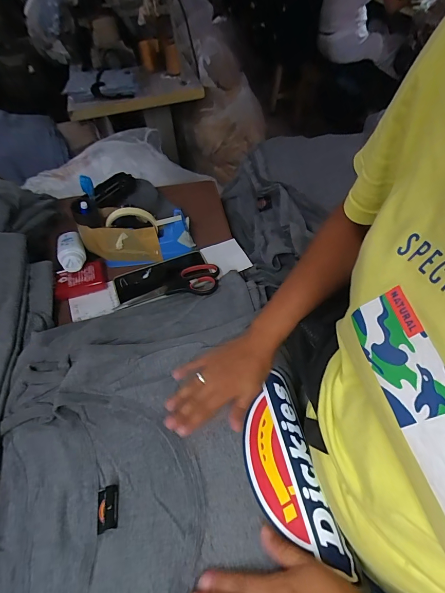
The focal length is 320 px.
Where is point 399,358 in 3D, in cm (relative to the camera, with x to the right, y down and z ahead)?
(10.7, 3.8, 19.2)

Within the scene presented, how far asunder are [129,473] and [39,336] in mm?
232

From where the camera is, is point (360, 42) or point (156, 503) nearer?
point (156, 503)

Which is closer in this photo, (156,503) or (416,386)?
(416,386)

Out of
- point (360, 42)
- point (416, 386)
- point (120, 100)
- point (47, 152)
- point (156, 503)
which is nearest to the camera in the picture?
point (416, 386)

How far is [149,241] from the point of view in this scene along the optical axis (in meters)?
0.561

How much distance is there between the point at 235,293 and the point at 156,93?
3.548 ft

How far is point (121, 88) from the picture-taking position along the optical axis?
1.178 meters

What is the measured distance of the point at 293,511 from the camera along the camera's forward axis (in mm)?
348

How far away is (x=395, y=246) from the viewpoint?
210mm

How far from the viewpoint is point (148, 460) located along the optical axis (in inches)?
14.80

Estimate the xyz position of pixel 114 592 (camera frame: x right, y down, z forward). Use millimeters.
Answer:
(-104, 284, 305)

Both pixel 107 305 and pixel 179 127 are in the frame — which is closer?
pixel 107 305

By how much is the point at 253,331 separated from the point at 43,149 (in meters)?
1.619

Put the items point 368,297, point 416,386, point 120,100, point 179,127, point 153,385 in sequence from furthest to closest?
1. point 179,127
2. point 120,100
3. point 153,385
4. point 368,297
5. point 416,386

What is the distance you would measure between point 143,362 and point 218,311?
0.134m

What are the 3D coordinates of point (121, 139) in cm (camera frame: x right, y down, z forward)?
(-29.4, -45.5, 91.8)

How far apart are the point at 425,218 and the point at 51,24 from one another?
1.854m

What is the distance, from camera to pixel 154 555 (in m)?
0.324

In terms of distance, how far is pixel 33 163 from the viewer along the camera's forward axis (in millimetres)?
1537

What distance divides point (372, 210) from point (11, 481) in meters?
0.490

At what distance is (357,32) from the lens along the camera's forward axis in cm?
177.9

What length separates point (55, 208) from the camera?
0.644 meters
